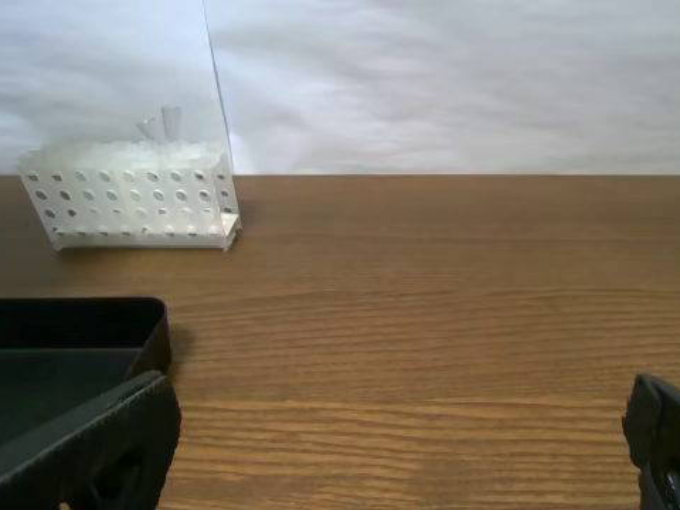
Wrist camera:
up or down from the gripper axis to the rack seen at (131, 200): down
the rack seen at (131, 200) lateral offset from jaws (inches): 10.5 left
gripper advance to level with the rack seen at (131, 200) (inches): 13.4
